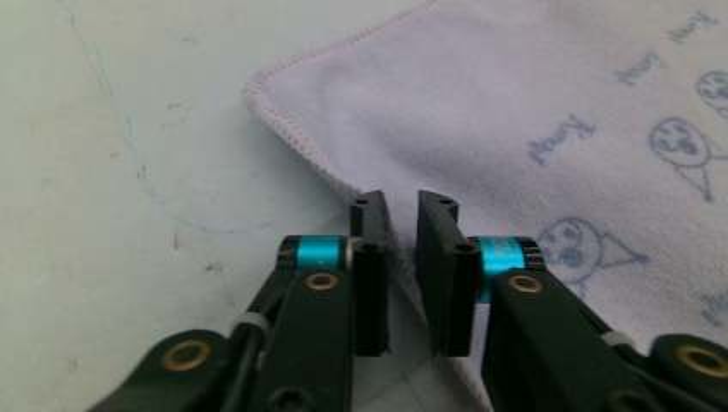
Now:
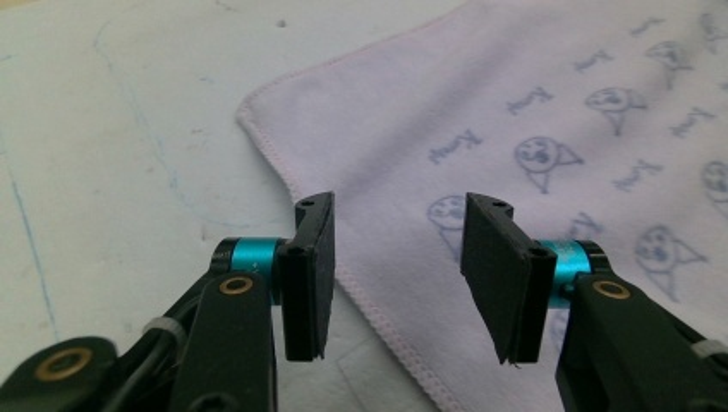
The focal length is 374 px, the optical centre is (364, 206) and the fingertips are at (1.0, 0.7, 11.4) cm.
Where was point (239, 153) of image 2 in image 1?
[226, 135]
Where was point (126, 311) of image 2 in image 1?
[71, 343]
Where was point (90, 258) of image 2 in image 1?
[31, 269]
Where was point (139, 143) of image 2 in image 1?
[103, 119]
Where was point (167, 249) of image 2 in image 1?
[129, 260]
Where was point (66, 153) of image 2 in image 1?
[10, 130]
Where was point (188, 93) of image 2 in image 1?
[166, 57]
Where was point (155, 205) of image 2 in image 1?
[117, 200]
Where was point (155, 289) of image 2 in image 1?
[110, 313]
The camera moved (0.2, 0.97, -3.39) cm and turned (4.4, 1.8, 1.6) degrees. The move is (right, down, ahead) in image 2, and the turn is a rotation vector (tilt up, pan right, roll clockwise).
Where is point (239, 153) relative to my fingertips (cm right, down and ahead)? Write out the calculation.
In image 1: (226, 135)
Lens distortion: small
Without the rotation = (226, 135) rotated by (-4.4, -1.8, -1.6) degrees = (213, 168)
Shift in x = 213 - 239 = -26 px
Pixels from centre = 213 - 364 = -151 px
Depth = (focal length · move right - pixels from centre · move ahead) / shift = (374 · 0.2 - (-151) · (-3.39)) / (-26) = (74.8 - 511.89) / (-26) = -437.09 / (-26) = 16.8 cm
Right of the camera = (x - centre x) · depth / focal length = (239 - 364) · 16.8 / 374 = -5.6 cm
Down from the camera = (y - centre y) · depth / focal length = (153 - 206) · 16.8 / 374 = -2.4 cm
From the fingertips = (right, down, depth) - fingertips = (-5.6, -2.4, 16.8) - (1.0, 0.7, 11.4) = (-6.6, -3.1, 5.4) cm
Would closing now pinch that exact spot? no
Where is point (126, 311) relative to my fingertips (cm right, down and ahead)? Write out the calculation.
In image 1: (71, 343)
Lens distortion: small
Without the rotation = (71, 343) rotated by (-4.4, -1.8, -1.6) degrees = (46, 390)
Shift in x = 46 - 126 = -80 px
Pixels from centre = 46 - 364 = -318 px
Depth = (focal length · move right - pixels from centre · move ahead) / shift = (374 · 0.2 - (-318) · (-3.39)) / (-80) = (74.8 - 1078.02) / (-80) = -1003.22 / (-80) = 12.5 cm
Right of the camera = (x - centre x) · depth / focal length = (126 - 364) · 12.5 / 374 = -8.0 cm
Down from the camera = (y - centre y) · depth / focal length = (311 - 206) · 12.5 / 374 = 3.5 cm
From the fingertips = (right, down, depth) - fingertips = (-8.0, 3.5, 12.5) - (1.0, 0.7, 11.4) = (-9.0, 2.8, 1.1) cm
Would closing now pinch that exact spot? no
